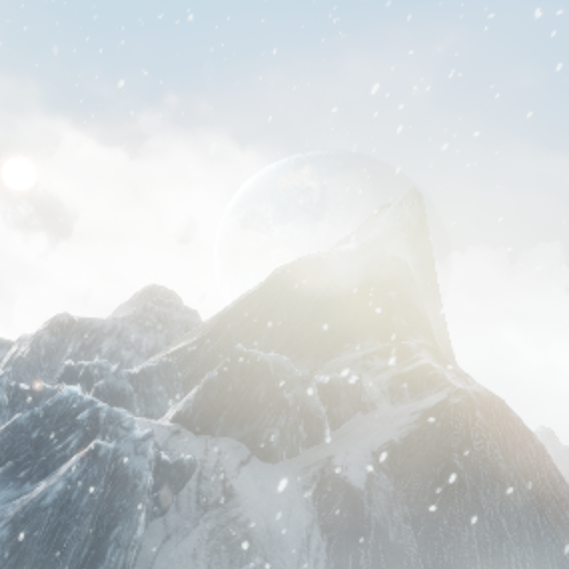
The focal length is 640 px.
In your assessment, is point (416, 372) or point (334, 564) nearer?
point (334, 564)

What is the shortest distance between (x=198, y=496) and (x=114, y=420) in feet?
12.3

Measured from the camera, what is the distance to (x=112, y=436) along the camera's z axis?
68.8ft

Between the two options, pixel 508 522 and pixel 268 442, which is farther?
pixel 268 442

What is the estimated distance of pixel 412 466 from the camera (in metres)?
23.9

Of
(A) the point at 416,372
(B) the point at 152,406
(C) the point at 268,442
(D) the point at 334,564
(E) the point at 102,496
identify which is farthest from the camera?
(B) the point at 152,406

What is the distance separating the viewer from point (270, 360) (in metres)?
27.8

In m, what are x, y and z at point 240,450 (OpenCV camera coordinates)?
(-1.74, 6.35, 24.61)

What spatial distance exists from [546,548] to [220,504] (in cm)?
1064

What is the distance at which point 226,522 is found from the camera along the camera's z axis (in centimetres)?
2043

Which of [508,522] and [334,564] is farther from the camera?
[508,522]

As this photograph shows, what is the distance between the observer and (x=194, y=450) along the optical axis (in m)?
23.9

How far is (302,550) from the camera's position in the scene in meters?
19.8

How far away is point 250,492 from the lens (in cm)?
2193

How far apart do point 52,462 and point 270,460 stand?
8.26 meters

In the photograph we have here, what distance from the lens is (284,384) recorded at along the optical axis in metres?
27.4

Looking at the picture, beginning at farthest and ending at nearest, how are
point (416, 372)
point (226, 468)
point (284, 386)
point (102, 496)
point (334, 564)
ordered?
point (416, 372)
point (284, 386)
point (226, 468)
point (334, 564)
point (102, 496)

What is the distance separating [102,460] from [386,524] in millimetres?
9372

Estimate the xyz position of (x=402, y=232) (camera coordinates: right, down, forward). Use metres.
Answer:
(9.82, -4.23, 54.59)

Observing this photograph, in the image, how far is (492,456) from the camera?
24.2 meters

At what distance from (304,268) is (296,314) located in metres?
5.36

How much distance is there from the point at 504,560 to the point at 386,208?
41.9 m

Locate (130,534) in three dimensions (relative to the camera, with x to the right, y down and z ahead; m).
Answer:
(-4.43, 7.16, 18.46)
